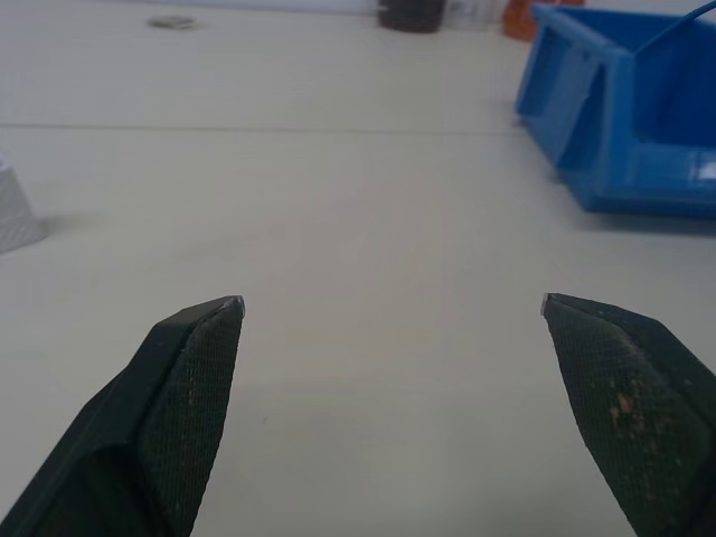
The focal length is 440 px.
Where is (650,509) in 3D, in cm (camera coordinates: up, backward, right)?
(-3.6, -6.6, 4.4)

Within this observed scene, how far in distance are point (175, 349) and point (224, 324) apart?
0.02m

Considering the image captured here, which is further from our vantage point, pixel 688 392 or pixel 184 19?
pixel 184 19

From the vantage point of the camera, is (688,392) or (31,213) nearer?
(688,392)

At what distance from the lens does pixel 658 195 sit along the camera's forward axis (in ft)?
0.74

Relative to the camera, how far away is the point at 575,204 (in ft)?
0.82

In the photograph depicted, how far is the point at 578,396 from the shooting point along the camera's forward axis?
0.09 metres

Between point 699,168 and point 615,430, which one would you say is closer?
point 615,430

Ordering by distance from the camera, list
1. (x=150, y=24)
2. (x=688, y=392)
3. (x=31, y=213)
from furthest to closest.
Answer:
(x=150, y=24) > (x=31, y=213) > (x=688, y=392)

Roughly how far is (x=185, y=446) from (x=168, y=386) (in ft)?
0.04

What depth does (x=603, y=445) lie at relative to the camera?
78 millimetres

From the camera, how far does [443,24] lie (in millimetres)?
586

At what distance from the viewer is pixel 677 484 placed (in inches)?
2.40

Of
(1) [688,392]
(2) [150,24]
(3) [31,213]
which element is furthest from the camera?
(2) [150,24]

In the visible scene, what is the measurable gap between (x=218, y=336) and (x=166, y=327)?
0.01 metres

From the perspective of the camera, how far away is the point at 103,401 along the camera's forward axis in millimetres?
62

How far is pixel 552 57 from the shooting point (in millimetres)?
298

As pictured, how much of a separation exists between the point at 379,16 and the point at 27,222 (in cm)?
55.0

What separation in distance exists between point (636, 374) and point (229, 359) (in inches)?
2.97

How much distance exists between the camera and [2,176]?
16.9 cm

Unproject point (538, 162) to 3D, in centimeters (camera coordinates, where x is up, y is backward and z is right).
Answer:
(7.2, -29.4, 12.1)

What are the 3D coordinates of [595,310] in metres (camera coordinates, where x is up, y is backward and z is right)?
(-0.008, -0.085, 0.046)
